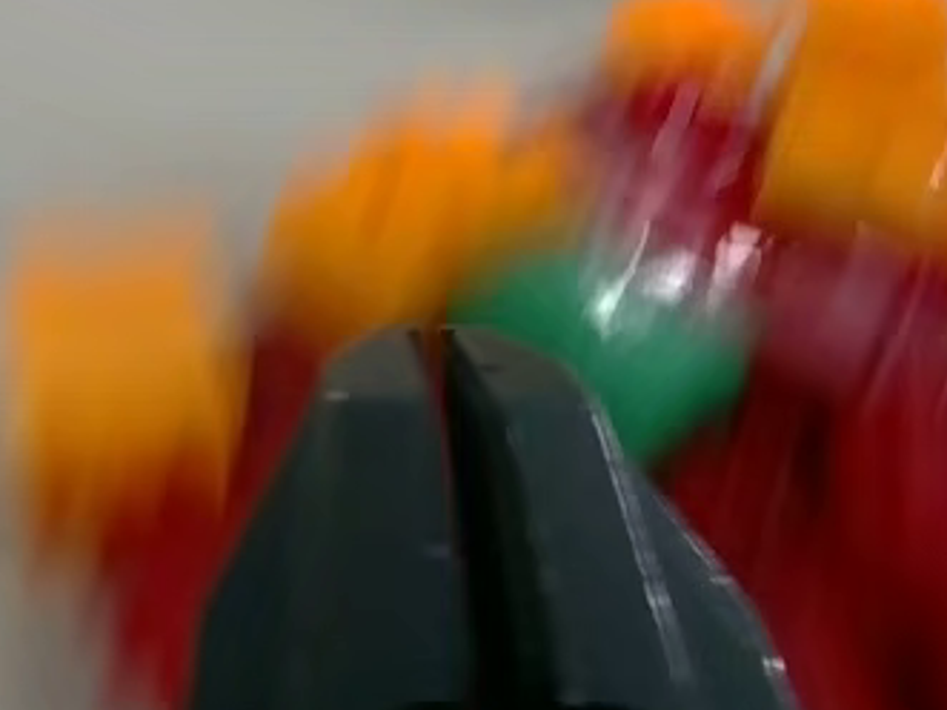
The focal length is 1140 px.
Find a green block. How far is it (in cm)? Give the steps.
Pixel: (665, 367)
Opposite edges: (521, 264), (720, 414)
Size in the image = sqrt((720 - 521)^2 + (414 - 264)^2) = 249 px
Actual size ≈ 3.5 cm
Distance = focal length * actual size / size in the image = 1140 * 3.5 / 249 = 16.0 cm
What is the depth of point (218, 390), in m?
0.155
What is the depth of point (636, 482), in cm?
7.1
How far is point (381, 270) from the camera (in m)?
0.154
